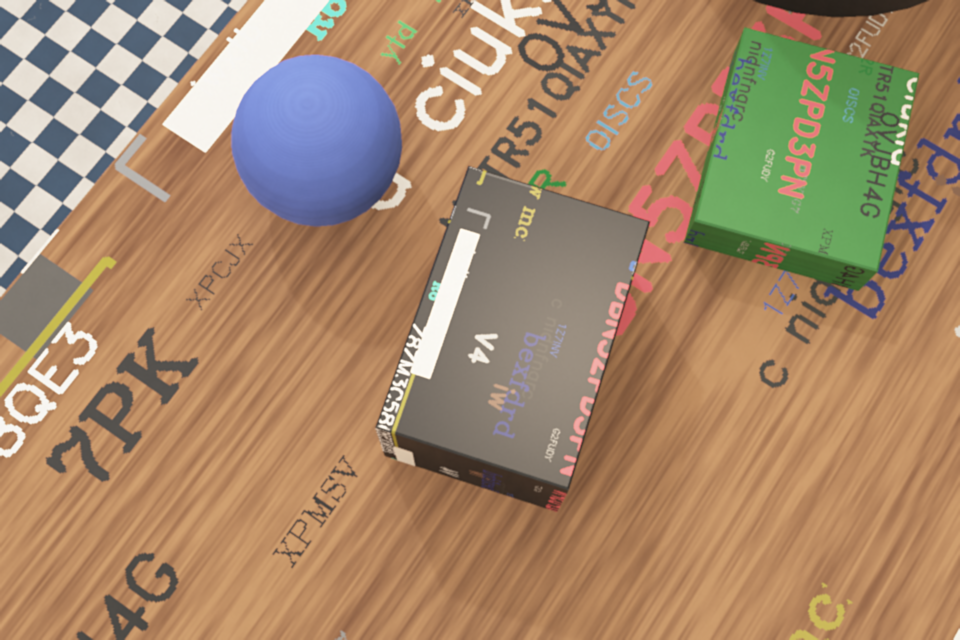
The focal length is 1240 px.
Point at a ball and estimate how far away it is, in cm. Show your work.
Position in the image: (316, 140)
Opposite edges: (256, 80), (377, 201)
Span in pixels = sqrt((377 - 256)^2 + (201 - 80)^2) = 171 px
Actual span ≈ 6.5 cm
Depth = focal length * actual span / span in pixels = 1240 * 6.5 / 171 = 47.1 cm
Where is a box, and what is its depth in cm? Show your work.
Position in the image: (803, 160)
Opposite edges: (777, 268), (834, 51)
Span in pixels = sqrt((834 - 777)^2 + (268 - 51)^2) = 224 px
Actual span ≈ 9.3 cm
Depth = focal length * actual span / span in pixels = 1240 * 9.3 / 224 = 51.5 cm
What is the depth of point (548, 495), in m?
0.449
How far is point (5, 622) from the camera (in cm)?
46.5
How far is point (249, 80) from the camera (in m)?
0.531
